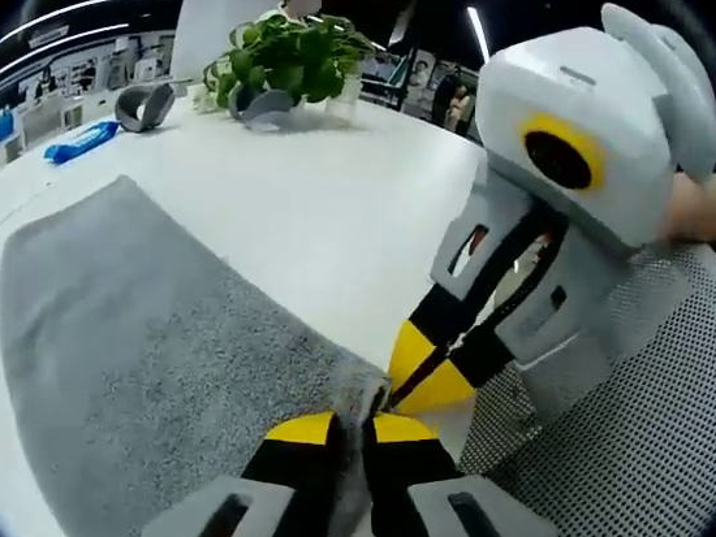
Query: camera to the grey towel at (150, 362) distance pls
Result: 0.100 meters
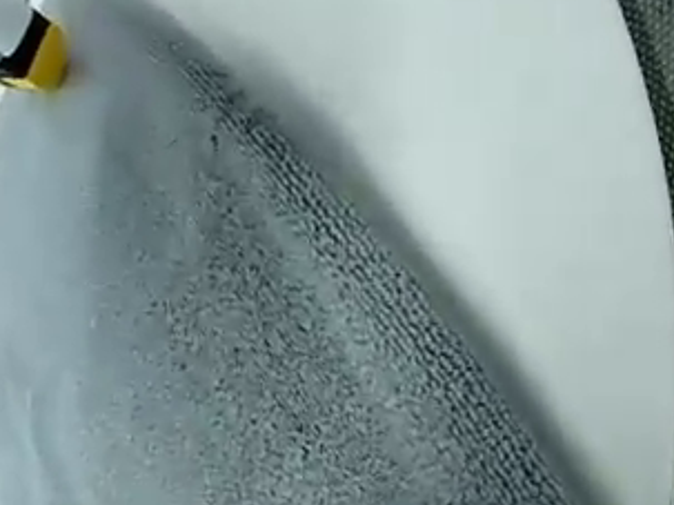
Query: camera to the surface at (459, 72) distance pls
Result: 0.114 meters
